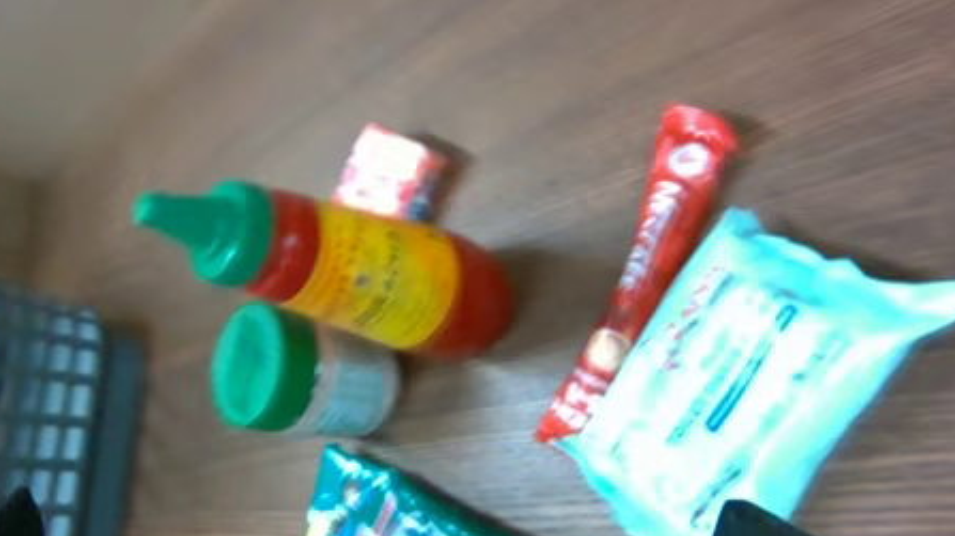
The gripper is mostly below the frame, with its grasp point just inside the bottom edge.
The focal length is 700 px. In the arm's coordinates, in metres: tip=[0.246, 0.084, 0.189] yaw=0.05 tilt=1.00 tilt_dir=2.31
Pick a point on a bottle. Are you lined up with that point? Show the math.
Bottle: at (385, 278)
Going straight down, the gripper lands at: (797, 498)
Gap right in the picture ≈ -0.120 m
Gap up in the picture ≈ 0.085 m
Picture right, in the arm's axes = (cos(yaw), sin(yaw)) = (cos(0.05), sin(0.05)) = (0.999, 0.050)
Picture up, in the arm's axes = (-sin(yaw), cos(yaw)) = (-0.050, 0.999)
Move = gap right * picture right + gap up * picture up = -0.120 * (0.999, 0.050) + 0.085 * (-0.050, 0.999) = (-0.124, 0.079) m
Target = tip + move = (0.246, 0.084) + (-0.124, 0.079) = (0.122, 0.163) m
Length of the move = sqrt((-0.124)^2 + 0.079^2) = 0.147 m
Lined up (within 0.02 m)? 0.147 >= 0.02, so no
